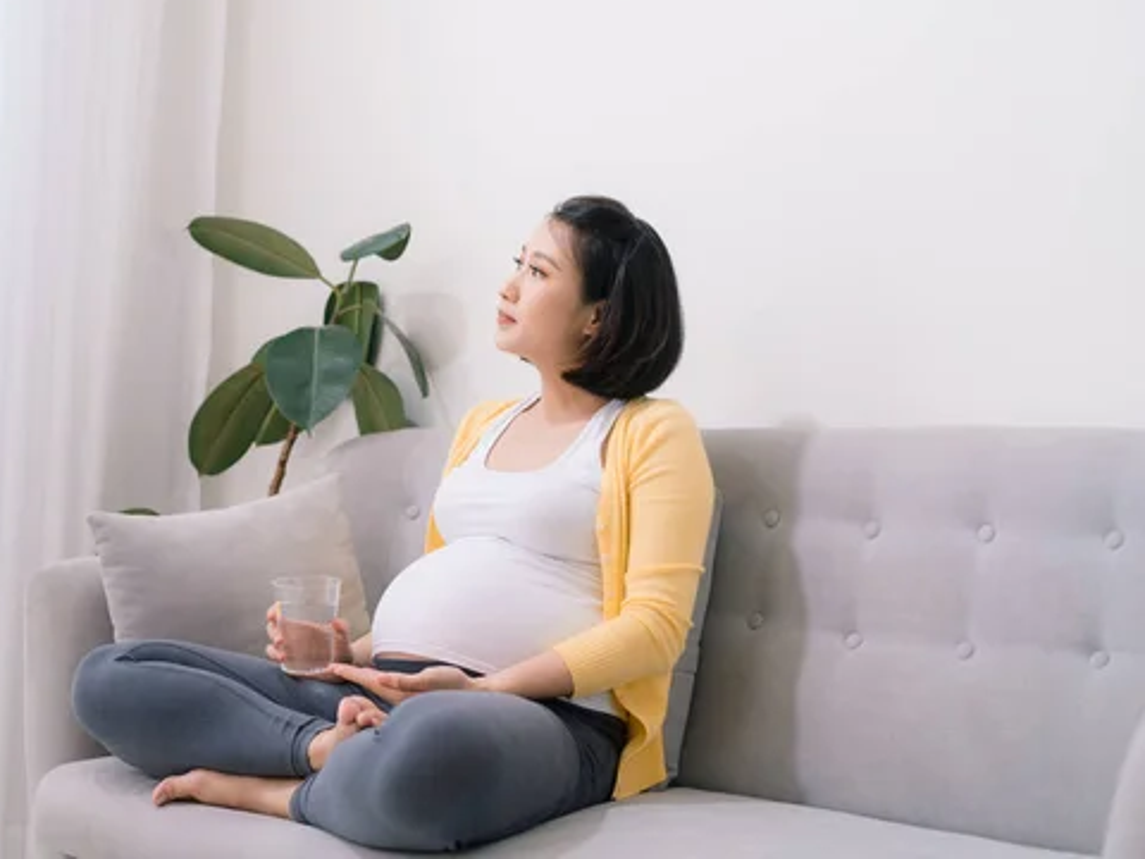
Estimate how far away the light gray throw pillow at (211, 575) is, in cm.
199.1
